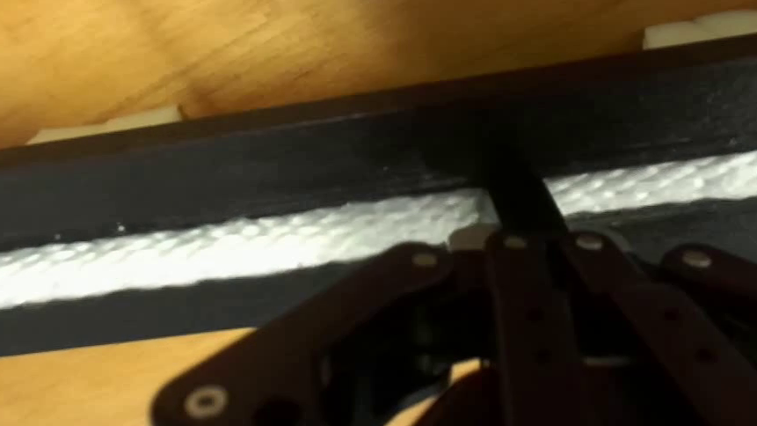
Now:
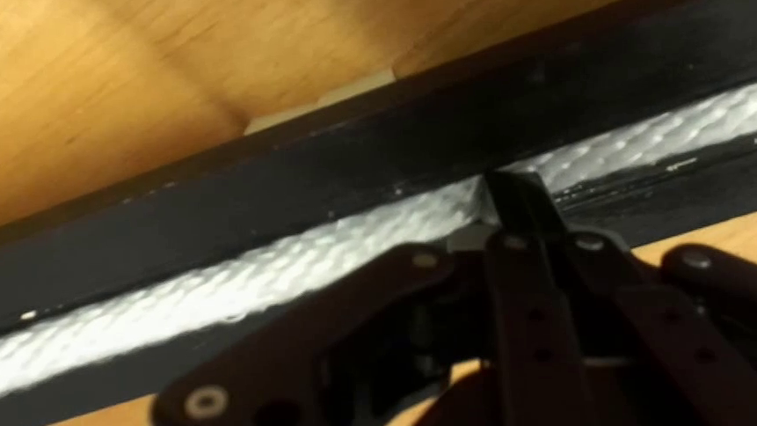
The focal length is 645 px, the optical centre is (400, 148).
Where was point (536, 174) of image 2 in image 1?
moved
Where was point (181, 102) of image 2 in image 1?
out of view
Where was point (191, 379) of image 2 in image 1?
on the gripper
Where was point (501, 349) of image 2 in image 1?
on the gripper
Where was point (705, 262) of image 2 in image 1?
on the gripper
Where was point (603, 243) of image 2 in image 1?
on the gripper
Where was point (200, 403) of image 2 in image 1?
on the gripper
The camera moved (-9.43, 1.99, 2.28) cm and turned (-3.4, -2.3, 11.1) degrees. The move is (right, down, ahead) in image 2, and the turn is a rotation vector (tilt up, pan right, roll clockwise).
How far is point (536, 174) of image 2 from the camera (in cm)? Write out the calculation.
In image 1: it moved, so can't triangulate
Depth ≈ 16.4 cm
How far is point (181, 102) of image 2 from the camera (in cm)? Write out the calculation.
In image 1: out of view, so can't triangulate
Depth ≈ 21.4 cm
